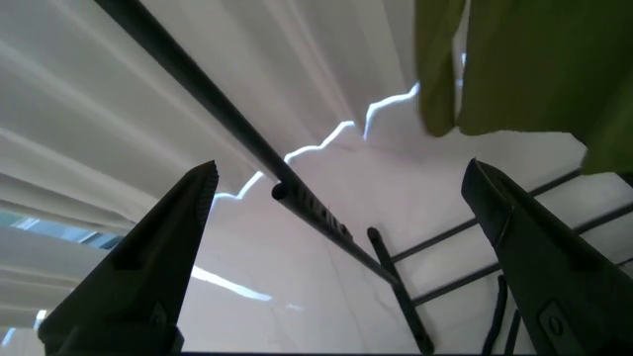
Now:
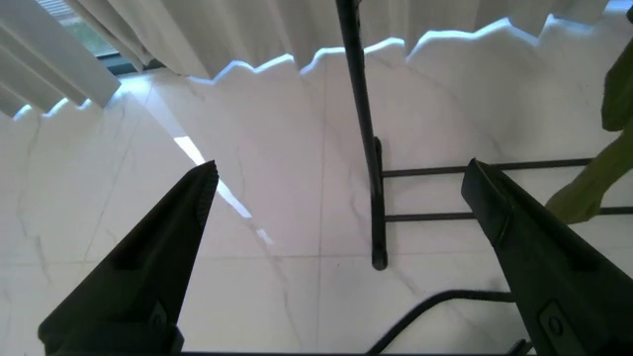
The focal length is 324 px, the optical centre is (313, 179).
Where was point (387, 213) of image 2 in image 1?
[411, 296]
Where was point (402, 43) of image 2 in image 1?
[352, 123]
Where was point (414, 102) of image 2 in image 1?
[388, 177]
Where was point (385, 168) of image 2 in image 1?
[391, 254]
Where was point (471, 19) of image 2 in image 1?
[400, 80]
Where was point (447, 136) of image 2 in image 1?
[430, 200]
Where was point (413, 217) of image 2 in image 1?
[436, 291]
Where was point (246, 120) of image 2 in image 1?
[249, 249]
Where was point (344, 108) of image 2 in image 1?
[330, 205]
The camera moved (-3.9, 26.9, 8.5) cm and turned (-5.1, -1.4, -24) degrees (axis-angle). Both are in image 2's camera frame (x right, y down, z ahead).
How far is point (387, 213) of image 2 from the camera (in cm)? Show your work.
Same point in image 1: (411, 296)
Lens distortion: small
Corrected for the turn = (411, 296) rotated by (5.1, 1.4, 24) degrees = (367, 296)
Shift in y = 296 - 213 = 83 px
Pixels from centre = 296 - 179 = 117 px
Depth = (focal length * move down - pixels from centre * move ahead) / shift = (324 * 26.9 - 117 * 8.5) / 83 = (8715.6 - 994.5) / 83 = 7721.1 / 83 = 93.0 cm
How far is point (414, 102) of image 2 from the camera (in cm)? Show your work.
Same point in image 1: (388, 177)
Lens distortion: small
Corrected for the turn = (388, 177) rotated by (5.1, 1.4, 24) degrees = (396, 181)
Shift in y = 181 - 102 = 79 px
Pixels from centre = 181 - 179 = 2 px
Depth = (focal length * move down - pixels from centre * move ahead) / shift = (324 * 26.9 - 2 * 8.5) / 79 = (8715.6 - 17) / 79 = 8698.6 / 79 = 110.1 cm
